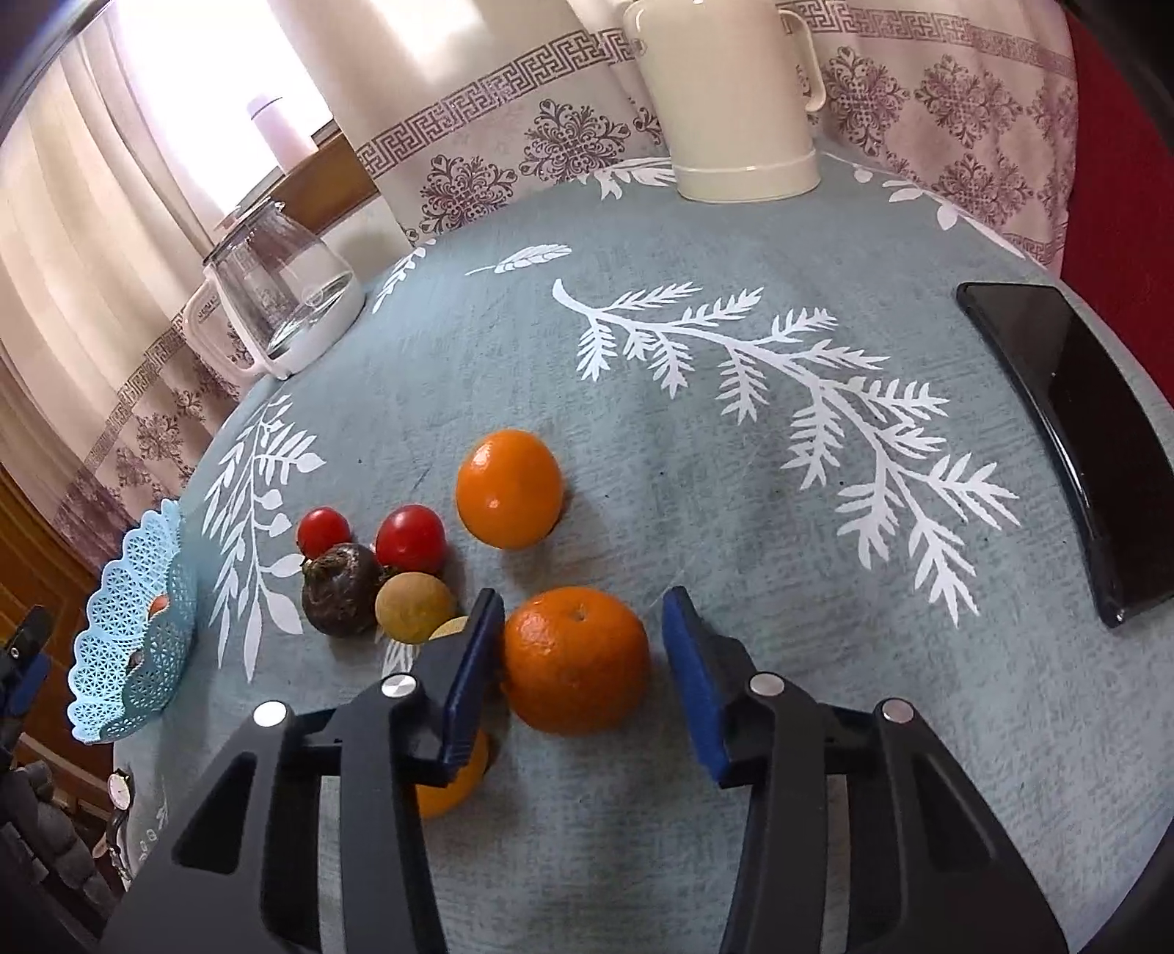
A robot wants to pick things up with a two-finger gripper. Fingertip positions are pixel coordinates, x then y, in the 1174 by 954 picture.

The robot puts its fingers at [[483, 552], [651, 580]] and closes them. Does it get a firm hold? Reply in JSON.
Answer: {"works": false, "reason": "finger_hits_object"}

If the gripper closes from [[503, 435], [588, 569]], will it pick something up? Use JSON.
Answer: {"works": true}

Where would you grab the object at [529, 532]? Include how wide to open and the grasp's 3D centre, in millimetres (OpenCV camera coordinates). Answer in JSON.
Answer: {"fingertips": [[456, 559], [584, 449]], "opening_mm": 61, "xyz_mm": [-23, 7, 161]}

